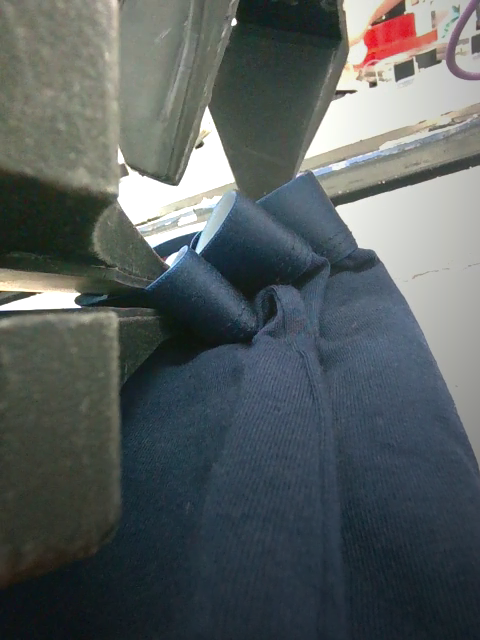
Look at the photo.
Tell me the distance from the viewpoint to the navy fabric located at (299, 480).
7.7 centimetres.
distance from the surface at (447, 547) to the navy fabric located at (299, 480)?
2.7 centimetres.
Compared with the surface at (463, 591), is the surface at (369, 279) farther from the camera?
Yes.
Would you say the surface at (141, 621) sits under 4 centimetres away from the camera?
No.
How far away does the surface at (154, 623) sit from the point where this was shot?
6.4 centimetres.
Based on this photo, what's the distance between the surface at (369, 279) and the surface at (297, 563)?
8.5 centimetres.
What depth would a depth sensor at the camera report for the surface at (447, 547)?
6.2 centimetres.
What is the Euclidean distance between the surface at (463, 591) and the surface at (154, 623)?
4.9 centimetres.
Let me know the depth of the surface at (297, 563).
6.7 centimetres.
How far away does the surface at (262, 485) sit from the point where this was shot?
7.7 centimetres.
